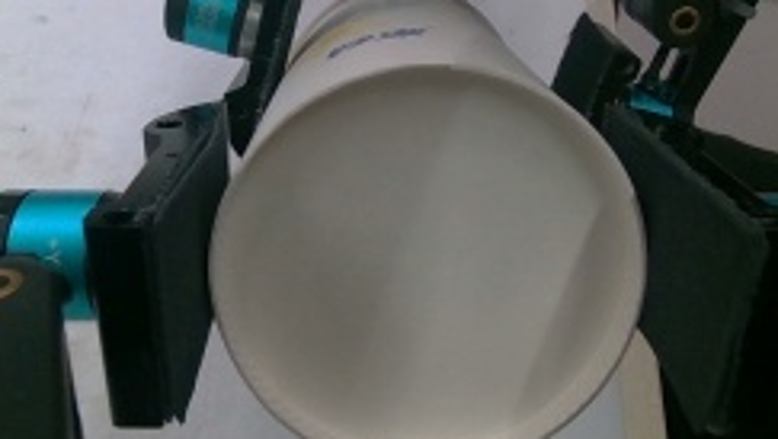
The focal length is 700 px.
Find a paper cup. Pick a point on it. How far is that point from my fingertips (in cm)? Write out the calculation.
Where the fingertips would meet: pixel (411, 192), depth ≈ 11.4 cm
Paper cup: pixel (430, 235), depth ≈ 8.0 cm
Forward = object depth - fingertip depth = 8.0 - 11.4 = -3.4 cm
Right of the fingertips ≈ -0.1 cm
Down from the fingertips ≈ 0.3 cm
Distance = sqrt(forward^2 + right^2 + down^2) = sqrt((-3.4)^2 + (-0.1)^2 + 0.3^2) = 3.4 cm
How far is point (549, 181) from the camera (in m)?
0.08
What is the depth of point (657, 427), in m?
0.18
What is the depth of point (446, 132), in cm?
7.7
